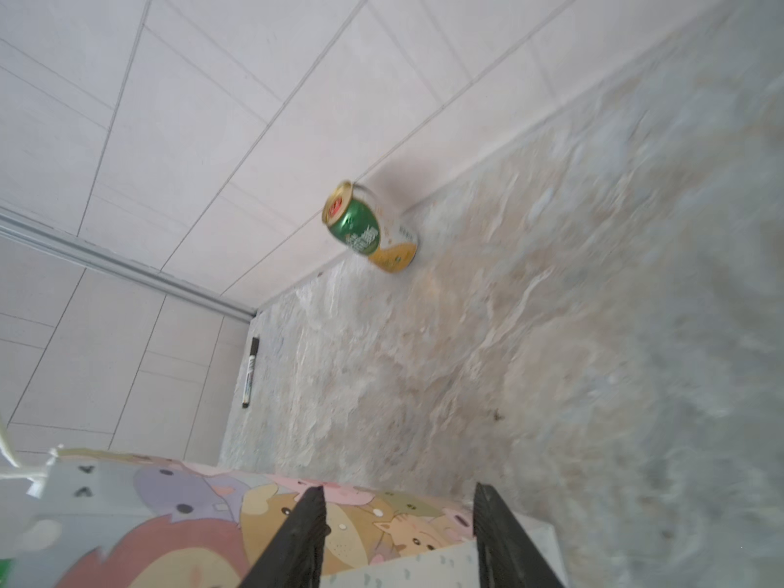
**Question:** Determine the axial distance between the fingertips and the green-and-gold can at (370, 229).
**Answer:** 31.7 centimeters.

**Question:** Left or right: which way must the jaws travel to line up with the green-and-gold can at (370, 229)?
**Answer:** Left.

